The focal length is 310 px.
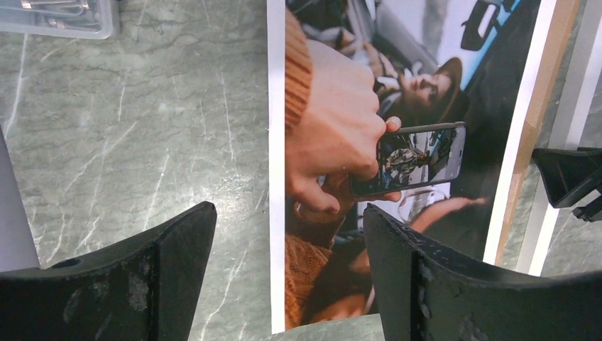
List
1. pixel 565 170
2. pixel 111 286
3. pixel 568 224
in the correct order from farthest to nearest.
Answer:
pixel 568 224
pixel 565 170
pixel 111 286

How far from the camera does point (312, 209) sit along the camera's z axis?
1.090 feet

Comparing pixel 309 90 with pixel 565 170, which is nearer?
pixel 309 90

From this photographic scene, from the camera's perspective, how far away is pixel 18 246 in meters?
0.289

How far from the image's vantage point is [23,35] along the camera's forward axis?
243 millimetres

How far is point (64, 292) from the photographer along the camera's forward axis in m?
0.054

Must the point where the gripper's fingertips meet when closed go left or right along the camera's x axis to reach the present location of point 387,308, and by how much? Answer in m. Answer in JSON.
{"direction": "right", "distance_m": 0.037}

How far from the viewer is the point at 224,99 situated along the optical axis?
287 millimetres

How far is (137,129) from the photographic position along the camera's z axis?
0.918ft

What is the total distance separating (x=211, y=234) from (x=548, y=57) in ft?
1.314

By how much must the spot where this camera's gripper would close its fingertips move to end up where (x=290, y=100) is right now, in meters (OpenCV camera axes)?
(-0.003, -0.086, 0.143)

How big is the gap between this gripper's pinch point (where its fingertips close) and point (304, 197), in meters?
0.177

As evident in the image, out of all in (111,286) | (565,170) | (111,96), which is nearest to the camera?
(111,286)

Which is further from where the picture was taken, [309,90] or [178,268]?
[309,90]

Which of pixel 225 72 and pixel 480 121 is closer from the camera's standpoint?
pixel 225 72

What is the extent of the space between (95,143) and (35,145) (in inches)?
1.89

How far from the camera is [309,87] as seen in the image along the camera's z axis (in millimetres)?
292

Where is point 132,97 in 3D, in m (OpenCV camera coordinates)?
(-0.149, -0.067, 0.271)

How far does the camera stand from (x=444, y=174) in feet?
1.163

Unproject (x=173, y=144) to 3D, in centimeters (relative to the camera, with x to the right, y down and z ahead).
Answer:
(-12.0, -2.6, 29.0)

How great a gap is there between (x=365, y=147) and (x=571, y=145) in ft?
0.924

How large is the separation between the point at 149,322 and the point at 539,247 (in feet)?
1.688

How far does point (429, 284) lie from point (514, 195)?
15.55 inches

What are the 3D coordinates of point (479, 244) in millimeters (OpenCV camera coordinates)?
(235, 95, 398)

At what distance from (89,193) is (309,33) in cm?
25.5

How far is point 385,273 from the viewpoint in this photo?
0.361ft

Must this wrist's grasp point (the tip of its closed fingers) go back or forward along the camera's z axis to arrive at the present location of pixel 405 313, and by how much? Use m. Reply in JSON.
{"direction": "back", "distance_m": 0.060}
